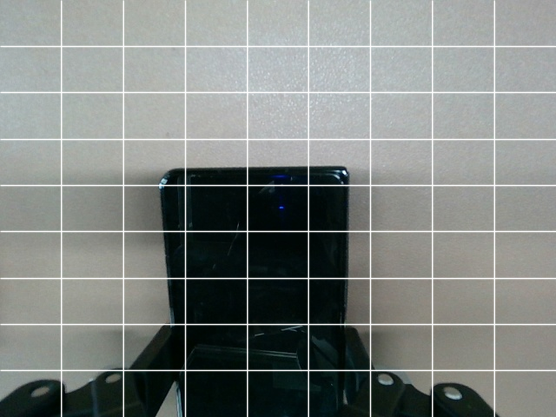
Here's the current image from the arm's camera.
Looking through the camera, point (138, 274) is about 14.1 centimetres away.
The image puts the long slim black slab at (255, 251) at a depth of 12.5 centimetres.
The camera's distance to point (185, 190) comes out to 12.3 centimetres.
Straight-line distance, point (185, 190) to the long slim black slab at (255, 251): 3.4 centimetres.
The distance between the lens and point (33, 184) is 13.2 centimetres.
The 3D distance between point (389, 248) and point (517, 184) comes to 5.8 centimetres.
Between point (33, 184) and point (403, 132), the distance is 14.7 centimetres.
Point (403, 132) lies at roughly 13.1 centimetres from the camera.
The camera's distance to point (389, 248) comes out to 14.0 centimetres.
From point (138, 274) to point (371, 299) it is 9.9 centimetres.
